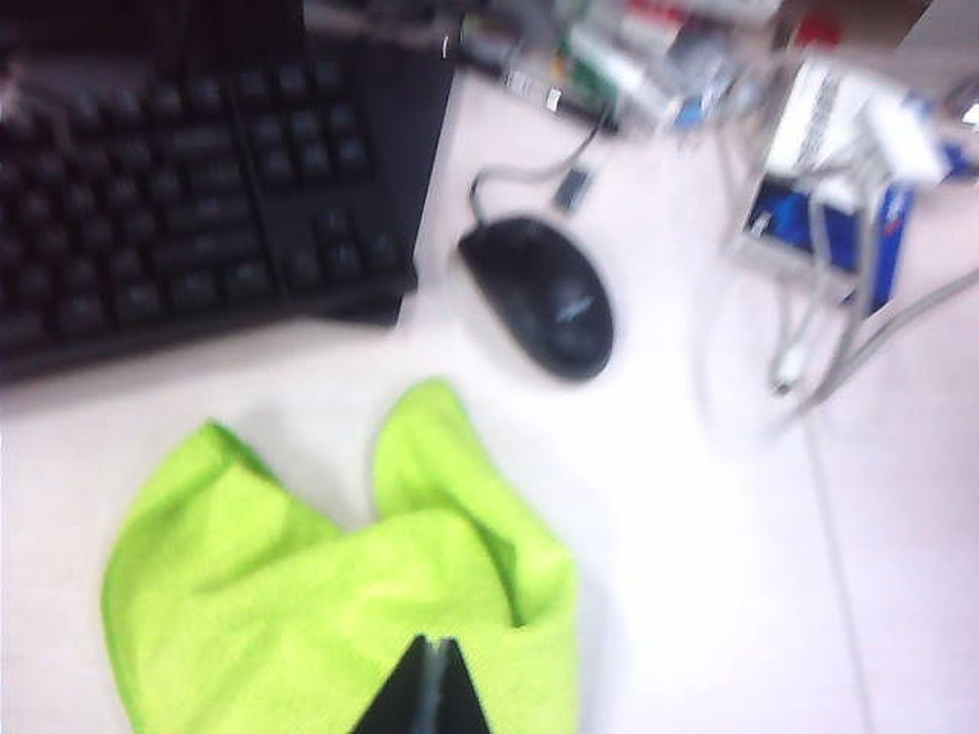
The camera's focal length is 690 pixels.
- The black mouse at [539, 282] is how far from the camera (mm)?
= 364
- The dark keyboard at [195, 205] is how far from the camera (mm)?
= 336
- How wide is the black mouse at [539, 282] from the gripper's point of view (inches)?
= 2.2
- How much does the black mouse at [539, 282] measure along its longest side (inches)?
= 4.0
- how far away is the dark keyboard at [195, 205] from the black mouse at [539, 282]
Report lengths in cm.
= 17.3
